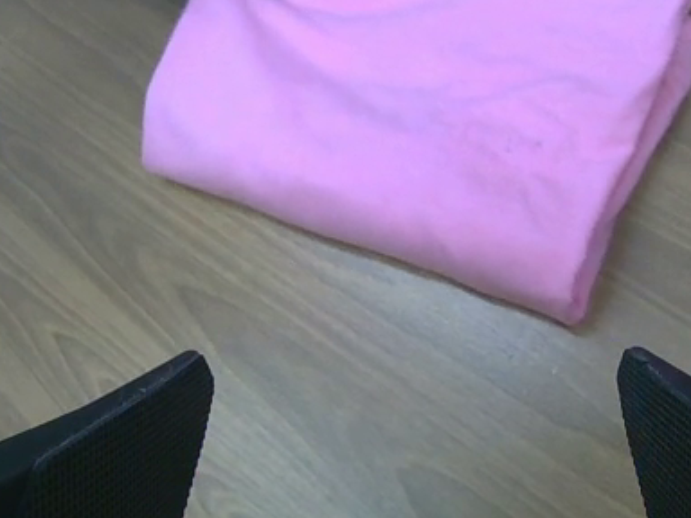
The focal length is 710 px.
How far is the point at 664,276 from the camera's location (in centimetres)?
29.1

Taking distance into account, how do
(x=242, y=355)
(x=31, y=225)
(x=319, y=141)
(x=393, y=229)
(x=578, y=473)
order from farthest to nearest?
(x=31, y=225)
(x=242, y=355)
(x=319, y=141)
(x=393, y=229)
(x=578, y=473)

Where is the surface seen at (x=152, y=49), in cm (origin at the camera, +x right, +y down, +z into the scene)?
(-11.8, -12.9, 45.7)

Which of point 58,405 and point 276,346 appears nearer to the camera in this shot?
point 276,346

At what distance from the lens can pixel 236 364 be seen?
36.7 cm

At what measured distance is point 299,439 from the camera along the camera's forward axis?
0.341 m

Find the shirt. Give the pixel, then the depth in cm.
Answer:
(434,71), 34.0 cm

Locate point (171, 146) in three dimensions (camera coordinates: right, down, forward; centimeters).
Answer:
(-9.0, -5.9, 38.9)

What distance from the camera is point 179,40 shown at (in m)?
0.395

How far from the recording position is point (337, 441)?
333mm

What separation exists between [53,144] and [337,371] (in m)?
0.250

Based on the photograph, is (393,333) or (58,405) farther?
(58,405)

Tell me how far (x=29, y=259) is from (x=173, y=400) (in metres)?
0.350

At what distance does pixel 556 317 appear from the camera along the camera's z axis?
29.2 cm

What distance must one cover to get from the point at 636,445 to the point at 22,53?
494 millimetres

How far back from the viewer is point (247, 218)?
15.38 inches

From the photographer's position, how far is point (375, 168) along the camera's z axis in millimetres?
326

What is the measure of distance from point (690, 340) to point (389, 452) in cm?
14.1
